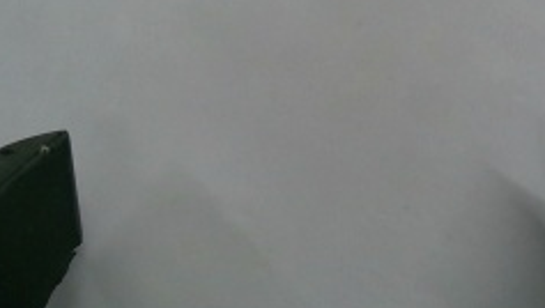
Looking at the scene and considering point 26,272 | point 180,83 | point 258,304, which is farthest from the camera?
point 180,83

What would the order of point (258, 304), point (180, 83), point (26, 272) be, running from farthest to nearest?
point (180, 83), point (258, 304), point (26, 272)

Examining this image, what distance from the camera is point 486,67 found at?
0.394 ft

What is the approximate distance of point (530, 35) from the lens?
0.123 meters

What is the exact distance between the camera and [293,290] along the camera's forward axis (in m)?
0.101

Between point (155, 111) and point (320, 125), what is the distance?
0.128ft

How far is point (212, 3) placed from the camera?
0.428 feet

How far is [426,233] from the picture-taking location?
10.5 cm

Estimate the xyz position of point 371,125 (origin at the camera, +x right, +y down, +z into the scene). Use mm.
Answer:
(23, -7, 115)

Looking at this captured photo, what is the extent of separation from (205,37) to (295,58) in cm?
2.4

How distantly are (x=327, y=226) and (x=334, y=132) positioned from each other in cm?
2.2

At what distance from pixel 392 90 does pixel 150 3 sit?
2.64 inches

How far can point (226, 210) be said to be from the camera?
0.108 meters

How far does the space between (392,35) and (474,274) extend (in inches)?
2.35

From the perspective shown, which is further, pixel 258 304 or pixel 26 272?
pixel 258 304

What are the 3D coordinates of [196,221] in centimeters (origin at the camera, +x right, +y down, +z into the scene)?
(-1.6, 1.4, 10.7)

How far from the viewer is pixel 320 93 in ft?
0.389

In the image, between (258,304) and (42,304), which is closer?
(42,304)

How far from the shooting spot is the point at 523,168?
11.0cm

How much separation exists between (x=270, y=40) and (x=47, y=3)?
6.2 cm

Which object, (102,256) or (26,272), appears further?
(102,256)

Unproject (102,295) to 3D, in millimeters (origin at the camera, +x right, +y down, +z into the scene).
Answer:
(-34, 28, 102)

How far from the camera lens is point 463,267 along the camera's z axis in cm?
10.2
